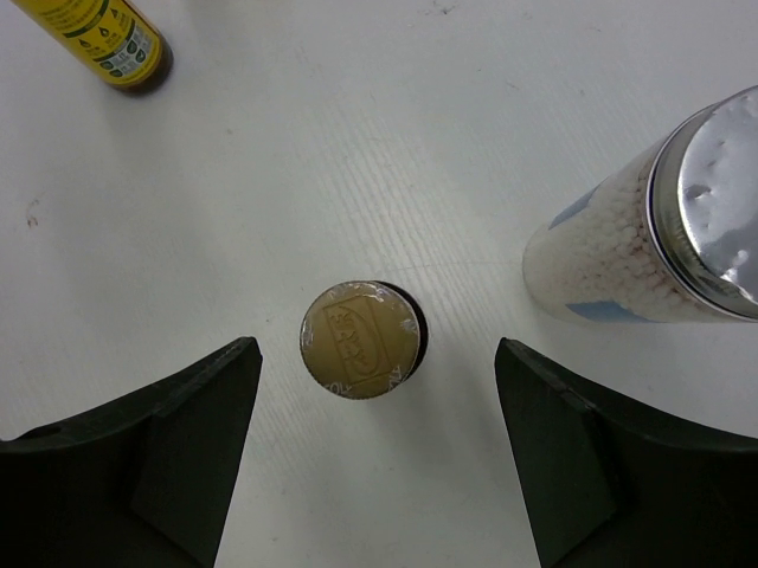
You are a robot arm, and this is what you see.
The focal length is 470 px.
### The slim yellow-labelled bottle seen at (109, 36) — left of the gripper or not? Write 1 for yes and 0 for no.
1

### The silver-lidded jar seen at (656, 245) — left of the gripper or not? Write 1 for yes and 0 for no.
0

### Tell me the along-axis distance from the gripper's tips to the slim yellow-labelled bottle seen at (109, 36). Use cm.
~15.9 cm

